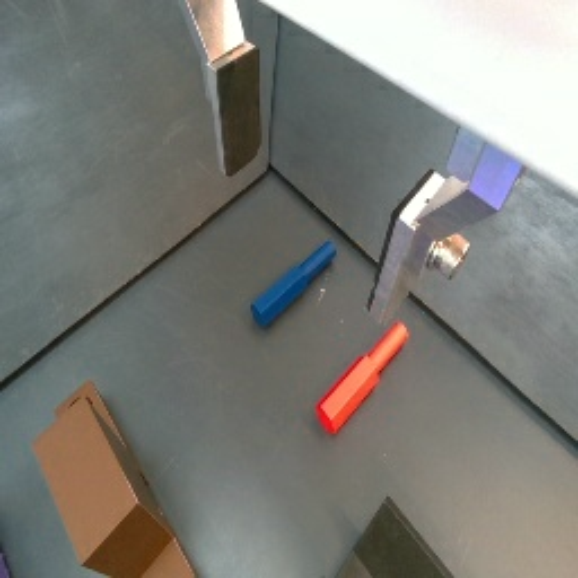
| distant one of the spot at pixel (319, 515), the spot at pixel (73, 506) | the spot at pixel (319, 515) |
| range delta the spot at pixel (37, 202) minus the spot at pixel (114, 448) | 0.117 m |
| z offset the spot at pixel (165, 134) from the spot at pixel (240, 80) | 0.215 m |
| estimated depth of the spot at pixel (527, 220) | 0.297 m |
